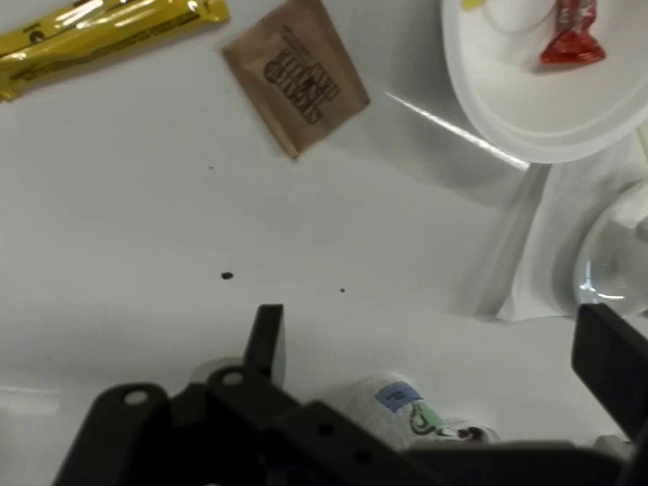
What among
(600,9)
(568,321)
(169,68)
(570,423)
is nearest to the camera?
(169,68)

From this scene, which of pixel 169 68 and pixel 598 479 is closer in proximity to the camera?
pixel 598 479

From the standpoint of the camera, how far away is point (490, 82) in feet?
0.924

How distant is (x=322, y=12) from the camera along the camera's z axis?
0.248 m

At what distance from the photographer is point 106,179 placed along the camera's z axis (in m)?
0.253

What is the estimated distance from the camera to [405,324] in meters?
0.361

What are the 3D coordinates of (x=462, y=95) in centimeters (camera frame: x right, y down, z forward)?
(5.9, -6.3, 23.3)

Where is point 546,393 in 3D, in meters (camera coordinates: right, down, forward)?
(0.189, 0.128, 0.456)

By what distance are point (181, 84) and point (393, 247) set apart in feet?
0.502

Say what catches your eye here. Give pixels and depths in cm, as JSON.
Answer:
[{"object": "round white bowl", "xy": [504, 132], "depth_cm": 25.3}, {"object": "brown sachet", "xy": [297, 75], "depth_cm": 25.7}]

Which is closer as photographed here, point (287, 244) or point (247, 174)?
point (247, 174)

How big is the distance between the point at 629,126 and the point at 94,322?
295mm

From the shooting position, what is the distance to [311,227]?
301 mm

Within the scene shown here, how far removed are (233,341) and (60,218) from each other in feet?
0.387

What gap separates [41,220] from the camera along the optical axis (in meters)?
0.251

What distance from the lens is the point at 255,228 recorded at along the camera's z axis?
0.290m

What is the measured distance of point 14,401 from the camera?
0.953ft

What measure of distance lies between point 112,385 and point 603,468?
0.276 m
